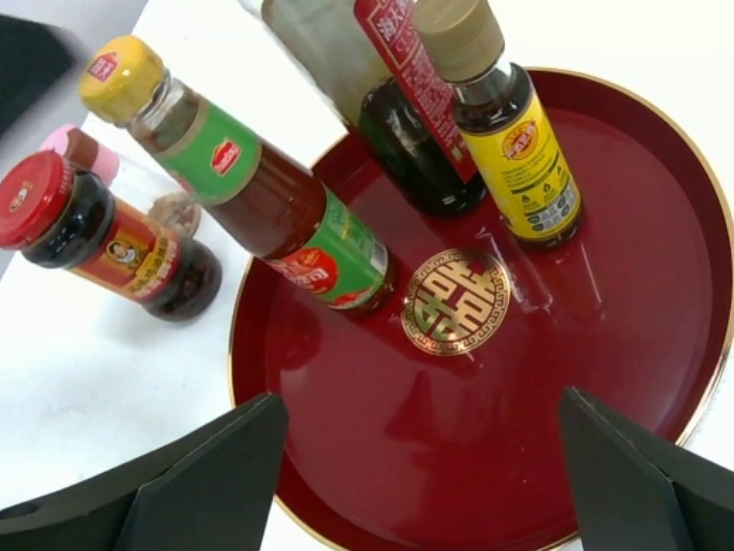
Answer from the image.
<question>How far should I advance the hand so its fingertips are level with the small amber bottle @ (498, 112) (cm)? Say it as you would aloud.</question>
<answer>thirteen centimetres</answer>
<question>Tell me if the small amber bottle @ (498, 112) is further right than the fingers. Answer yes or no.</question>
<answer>yes</answer>
